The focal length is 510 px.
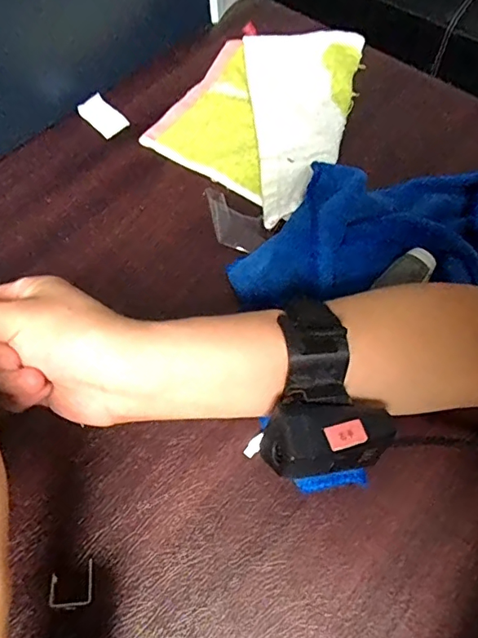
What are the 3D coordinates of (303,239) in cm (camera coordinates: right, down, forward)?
(4.7, -5.9, 37.7)

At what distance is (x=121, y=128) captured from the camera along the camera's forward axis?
509 millimetres

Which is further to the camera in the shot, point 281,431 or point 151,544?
point 151,544

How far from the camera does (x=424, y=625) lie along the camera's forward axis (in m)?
0.299

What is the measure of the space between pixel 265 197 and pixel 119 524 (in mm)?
286

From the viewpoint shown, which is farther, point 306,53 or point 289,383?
point 306,53

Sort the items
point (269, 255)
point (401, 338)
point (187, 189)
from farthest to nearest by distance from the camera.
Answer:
point (187, 189)
point (269, 255)
point (401, 338)

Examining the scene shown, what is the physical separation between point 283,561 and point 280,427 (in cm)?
11.2

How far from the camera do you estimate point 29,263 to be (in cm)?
42.7

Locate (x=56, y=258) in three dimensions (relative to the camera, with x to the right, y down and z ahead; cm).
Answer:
(-15.4, -5.1, 43.3)

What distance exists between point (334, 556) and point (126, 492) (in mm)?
139

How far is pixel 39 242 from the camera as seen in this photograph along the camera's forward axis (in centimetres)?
43.9

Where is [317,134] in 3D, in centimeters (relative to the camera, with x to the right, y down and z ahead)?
(7.3, -17.2, 47.6)

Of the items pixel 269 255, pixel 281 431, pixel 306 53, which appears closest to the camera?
pixel 281 431

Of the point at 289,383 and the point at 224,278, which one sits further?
the point at 224,278

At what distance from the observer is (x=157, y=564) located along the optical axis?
31.6cm

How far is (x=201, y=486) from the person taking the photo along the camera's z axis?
1.110ft

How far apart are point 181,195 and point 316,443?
0.294 meters

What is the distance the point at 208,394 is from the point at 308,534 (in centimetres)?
12.6

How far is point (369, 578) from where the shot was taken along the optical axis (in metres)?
0.310

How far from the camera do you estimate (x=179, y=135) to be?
0.493 m

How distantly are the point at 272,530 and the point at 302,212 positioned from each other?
22.5cm

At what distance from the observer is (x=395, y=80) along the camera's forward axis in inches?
23.04
